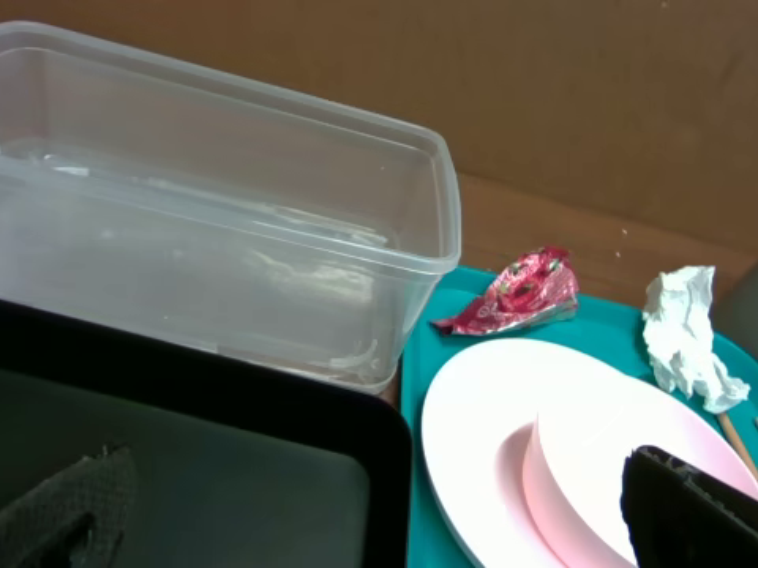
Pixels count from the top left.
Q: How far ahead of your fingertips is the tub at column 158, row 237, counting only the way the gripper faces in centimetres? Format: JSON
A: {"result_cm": 16.2}
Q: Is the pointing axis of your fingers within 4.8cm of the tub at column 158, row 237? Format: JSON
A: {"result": false}
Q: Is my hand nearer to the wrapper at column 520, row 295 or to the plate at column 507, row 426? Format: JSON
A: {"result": "plate"}
